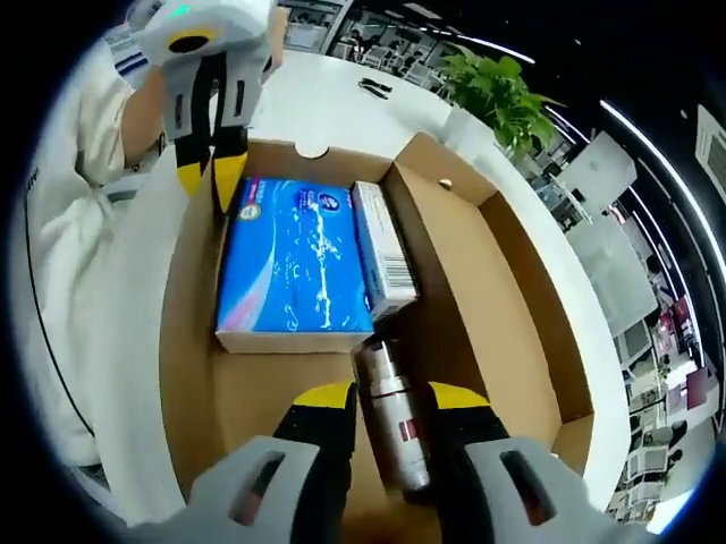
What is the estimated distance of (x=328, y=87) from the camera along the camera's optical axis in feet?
1.728

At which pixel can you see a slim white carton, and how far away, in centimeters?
[383,246], 17.6 centimeters

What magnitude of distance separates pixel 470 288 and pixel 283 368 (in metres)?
0.149

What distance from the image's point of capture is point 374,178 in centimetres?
21.5

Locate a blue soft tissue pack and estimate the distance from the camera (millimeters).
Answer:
(295, 254), 150 millimeters

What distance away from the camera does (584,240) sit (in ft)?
6.465

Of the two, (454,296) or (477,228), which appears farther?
(477,228)

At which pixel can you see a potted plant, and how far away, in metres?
(500, 92), 0.393 metres

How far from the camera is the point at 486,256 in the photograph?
21.9cm

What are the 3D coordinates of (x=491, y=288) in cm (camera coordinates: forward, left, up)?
(18.8, -9.3, -1.0)

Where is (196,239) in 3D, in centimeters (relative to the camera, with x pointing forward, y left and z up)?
(11.7, 11.8, 2.3)

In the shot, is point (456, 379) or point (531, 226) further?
point (531, 226)

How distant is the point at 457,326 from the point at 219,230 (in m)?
0.202

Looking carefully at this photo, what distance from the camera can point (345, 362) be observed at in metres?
0.183

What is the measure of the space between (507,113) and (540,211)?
455 millimetres

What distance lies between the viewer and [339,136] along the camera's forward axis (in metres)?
0.372

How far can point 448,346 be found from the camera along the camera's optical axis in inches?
5.56

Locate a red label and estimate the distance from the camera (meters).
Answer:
[410,431], 0.142 meters

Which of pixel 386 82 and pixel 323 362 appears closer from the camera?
pixel 323 362

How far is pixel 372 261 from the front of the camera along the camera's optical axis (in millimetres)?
171

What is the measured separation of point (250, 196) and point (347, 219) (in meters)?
0.082
